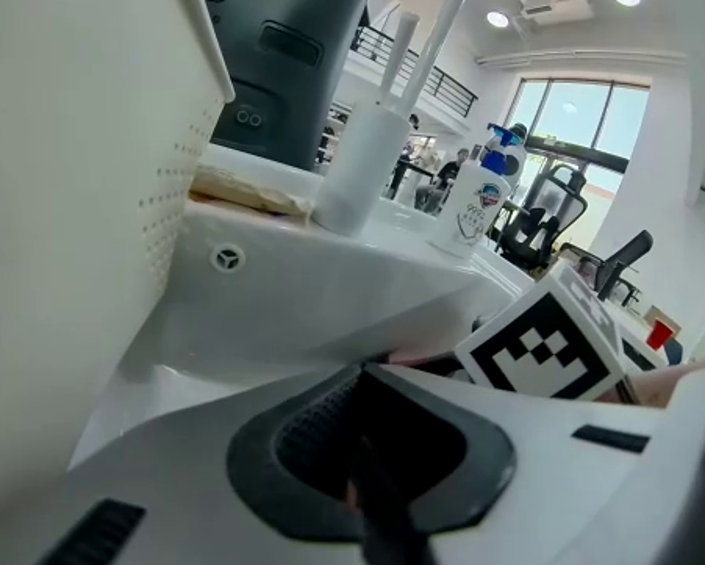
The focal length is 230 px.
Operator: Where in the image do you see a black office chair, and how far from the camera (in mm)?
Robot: 541,221, 1452 mm
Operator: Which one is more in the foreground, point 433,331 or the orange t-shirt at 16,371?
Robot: no orange t-shirt in view
